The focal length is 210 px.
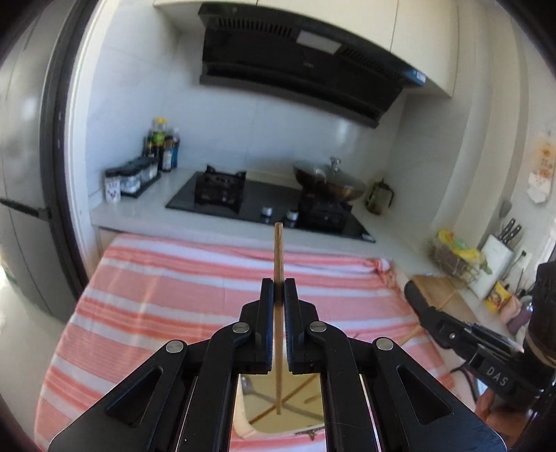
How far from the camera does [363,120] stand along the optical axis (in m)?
0.899

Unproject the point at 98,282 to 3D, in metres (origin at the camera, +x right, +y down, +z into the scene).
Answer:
(-0.409, 0.120, 0.359)

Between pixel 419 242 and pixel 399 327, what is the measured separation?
0.502 meters

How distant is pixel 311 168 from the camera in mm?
787

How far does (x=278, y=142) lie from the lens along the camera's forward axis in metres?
1.015

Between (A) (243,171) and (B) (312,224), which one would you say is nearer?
(B) (312,224)

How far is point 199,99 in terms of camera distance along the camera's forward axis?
0.855 metres

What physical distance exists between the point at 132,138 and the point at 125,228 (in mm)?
404

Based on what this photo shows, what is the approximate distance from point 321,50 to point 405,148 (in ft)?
2.180

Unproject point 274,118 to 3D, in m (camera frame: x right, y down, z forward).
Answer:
(-0.006, -0.547, 0.951)

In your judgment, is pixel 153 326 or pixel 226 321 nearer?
pixel 153 326

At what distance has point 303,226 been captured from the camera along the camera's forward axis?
0.728 metres

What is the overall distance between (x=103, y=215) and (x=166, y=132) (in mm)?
530

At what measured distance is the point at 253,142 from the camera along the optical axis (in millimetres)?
1002

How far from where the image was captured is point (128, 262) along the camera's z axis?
1.453ft

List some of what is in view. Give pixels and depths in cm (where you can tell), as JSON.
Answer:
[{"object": "holder", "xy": [278, 417]}, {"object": "black gas hob", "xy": [250, 202], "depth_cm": 79.6}, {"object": "metal spoon", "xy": [248, 386], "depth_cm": 28.4}, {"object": "wooden chopstick", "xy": [278, 250], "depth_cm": 14.4}]

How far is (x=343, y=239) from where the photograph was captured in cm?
72.6

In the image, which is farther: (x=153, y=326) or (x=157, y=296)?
(x=157, y=296)
